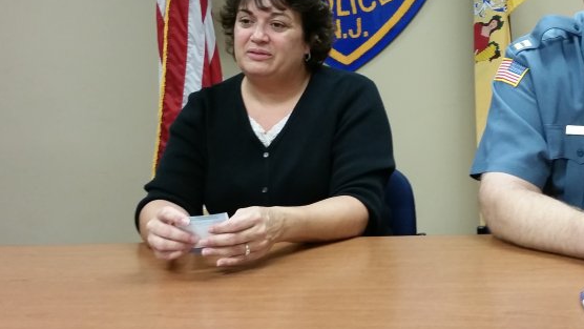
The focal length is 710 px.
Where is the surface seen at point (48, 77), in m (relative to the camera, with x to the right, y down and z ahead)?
(-1.15, -0.42, 3.53)

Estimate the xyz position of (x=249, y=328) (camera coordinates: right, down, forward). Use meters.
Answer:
(-0.06, 0.23, 1.04)

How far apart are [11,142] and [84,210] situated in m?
0.49

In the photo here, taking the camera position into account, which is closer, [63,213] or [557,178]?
[557,178]

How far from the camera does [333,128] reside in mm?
1705

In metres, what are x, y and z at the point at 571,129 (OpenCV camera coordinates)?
(0.60, -0.07, 1.48)

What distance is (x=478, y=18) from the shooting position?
281 cm

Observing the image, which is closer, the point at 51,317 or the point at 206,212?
the point at 51,317

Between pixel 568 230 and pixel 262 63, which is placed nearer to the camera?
pixel 568 230

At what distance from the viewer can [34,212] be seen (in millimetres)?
3699

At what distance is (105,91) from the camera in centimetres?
346

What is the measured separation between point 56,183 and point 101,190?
23 centimetres

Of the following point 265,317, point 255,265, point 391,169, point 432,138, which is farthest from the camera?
point 432,138

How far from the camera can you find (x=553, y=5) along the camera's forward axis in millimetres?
2894

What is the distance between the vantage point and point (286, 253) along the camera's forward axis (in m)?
1.43

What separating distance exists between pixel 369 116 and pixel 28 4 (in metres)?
2.39

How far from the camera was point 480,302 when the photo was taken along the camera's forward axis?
1.06m

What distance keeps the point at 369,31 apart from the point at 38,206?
1.86 meters

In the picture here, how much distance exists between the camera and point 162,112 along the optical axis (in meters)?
2.96

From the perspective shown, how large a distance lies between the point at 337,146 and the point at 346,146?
26mm

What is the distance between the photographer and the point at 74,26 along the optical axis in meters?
3.45

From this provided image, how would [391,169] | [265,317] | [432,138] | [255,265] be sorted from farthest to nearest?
1. [432,138]
2. [391,169]
3. [255,265]
4. [265,317]

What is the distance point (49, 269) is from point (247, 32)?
705mm
